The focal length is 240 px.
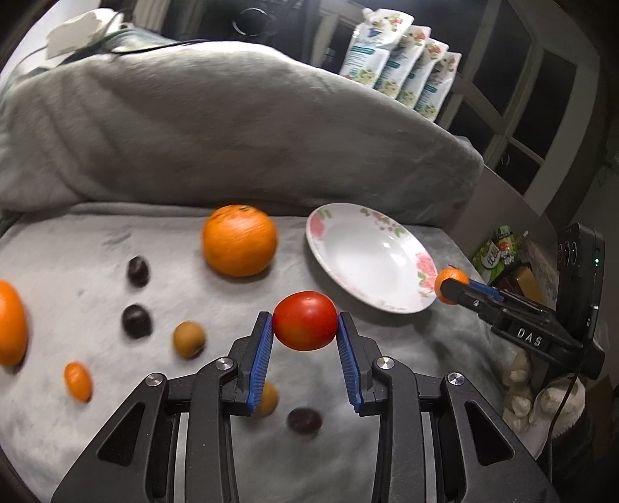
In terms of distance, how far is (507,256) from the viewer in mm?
555

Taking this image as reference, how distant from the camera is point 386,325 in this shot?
23.2 centimetres

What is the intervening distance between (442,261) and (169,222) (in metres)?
0.41

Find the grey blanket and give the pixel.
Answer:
[96, 387]

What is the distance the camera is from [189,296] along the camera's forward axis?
18.8 cm

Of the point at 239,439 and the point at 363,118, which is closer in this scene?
the point at 239,439

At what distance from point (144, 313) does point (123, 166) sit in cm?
16.7

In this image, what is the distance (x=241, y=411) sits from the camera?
0.07 meters

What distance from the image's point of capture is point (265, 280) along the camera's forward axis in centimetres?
22.8

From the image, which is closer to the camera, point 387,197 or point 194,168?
point 194,168

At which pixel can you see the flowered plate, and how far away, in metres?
(320, 216), 0.289 metres

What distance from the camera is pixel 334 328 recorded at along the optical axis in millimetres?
113

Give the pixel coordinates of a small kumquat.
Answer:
(77, 380)

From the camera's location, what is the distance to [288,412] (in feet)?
0.48

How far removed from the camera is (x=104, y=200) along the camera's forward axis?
210 millimetres

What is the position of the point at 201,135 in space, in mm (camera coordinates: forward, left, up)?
(197, 102, 120)

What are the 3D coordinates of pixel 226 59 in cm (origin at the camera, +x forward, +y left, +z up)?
(15.7, 7.4, 18.5)

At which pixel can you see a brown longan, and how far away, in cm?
[268,398], 13.4 cm

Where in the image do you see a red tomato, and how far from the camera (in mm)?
(305,321), 106 mm

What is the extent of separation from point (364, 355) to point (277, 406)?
10.3cm

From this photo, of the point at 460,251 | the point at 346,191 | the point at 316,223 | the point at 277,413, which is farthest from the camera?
the point at 460,251

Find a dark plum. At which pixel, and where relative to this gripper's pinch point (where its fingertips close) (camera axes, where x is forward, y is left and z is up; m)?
(304, 420), offset (0.000, 0.000, -0.073)

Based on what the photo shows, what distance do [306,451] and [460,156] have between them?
47.0 centimetres
